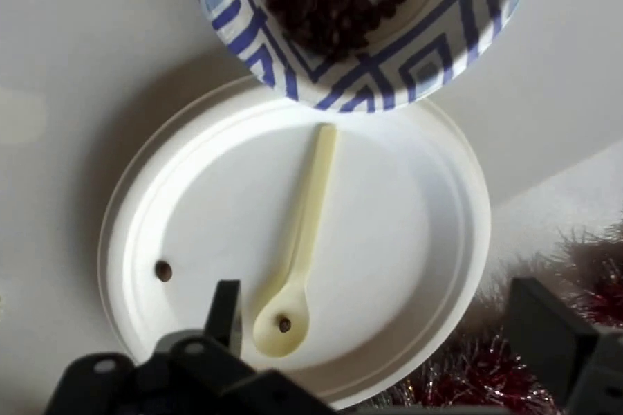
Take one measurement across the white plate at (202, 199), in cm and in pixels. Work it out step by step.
True size ≈ 21.4 cm
Opposite edges: (114, 194), (479, 276)
Apparent size = √((479 − 114)² + (276 − 194)²) = 374 px
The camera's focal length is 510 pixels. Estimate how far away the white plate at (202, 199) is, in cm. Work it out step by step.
Distance = focal length × true size ÷ apparent size = 510 × 21.4 ÷ 374 = 29.2 cm
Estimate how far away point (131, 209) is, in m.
0.253
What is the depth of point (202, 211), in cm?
27.7
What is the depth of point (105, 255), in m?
0.259
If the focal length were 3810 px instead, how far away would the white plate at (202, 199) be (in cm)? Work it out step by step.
Distance = focal length × true size ÷ apparent size = 3810 × 21.4 ÷ 374 = 218.0 cm
